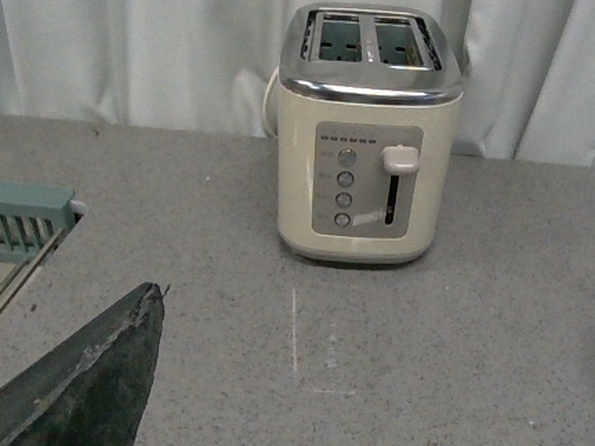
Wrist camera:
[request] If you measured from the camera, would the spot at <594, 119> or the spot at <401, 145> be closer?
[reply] the spot at <401, 145>
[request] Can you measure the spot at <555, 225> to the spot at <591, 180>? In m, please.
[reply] 0.136 m
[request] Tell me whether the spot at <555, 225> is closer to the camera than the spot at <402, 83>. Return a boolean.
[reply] false
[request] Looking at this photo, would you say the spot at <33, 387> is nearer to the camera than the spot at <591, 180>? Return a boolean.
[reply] true
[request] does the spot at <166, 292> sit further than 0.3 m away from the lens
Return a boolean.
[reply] true
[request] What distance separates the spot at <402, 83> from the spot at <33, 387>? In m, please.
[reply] 0.387 m
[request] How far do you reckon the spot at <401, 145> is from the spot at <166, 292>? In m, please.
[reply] 0.240 m
